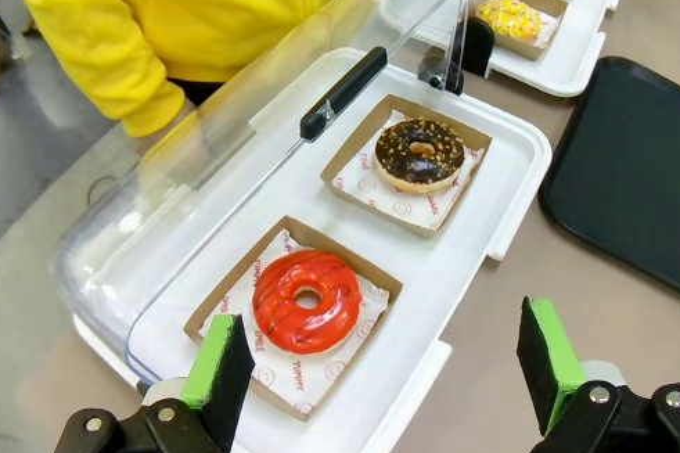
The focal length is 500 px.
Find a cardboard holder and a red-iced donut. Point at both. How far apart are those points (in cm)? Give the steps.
Cardboard holder: pixel (475, 139), depth ≈ 53.9 cm
Red-iced donut: pixel (299, 329), depth ≈ 38.4 cm
Difference in the image plane ≈ 24.0 cm
Depth difference = 53.9 - 38.4 = 15.5 cm
Distance = sqrt(difference in the image plane^2 + depth difference^2) = sqrt(24.0^2 + 15.5^2) = 28.6 cm
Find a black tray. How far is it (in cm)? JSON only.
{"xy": [644, 180], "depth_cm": 52.9}
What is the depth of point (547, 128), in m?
0.579
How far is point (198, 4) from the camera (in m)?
0.526
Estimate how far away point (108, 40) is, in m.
0.487
